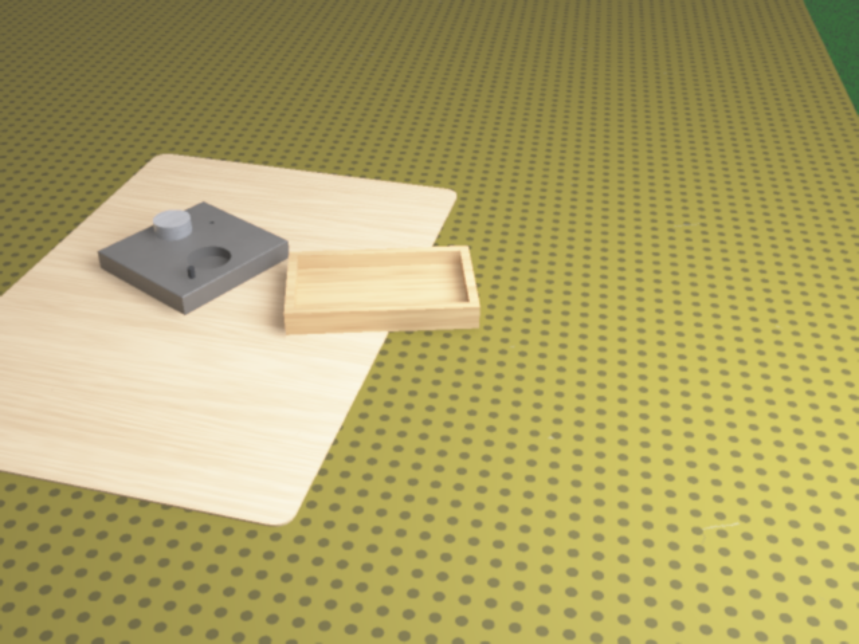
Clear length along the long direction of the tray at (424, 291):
112 millimetres
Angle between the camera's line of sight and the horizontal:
35°
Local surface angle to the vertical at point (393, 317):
1°
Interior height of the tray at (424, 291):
11 millimetres
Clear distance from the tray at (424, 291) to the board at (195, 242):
14 millimetres
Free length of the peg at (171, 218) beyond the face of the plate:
10 millimetres
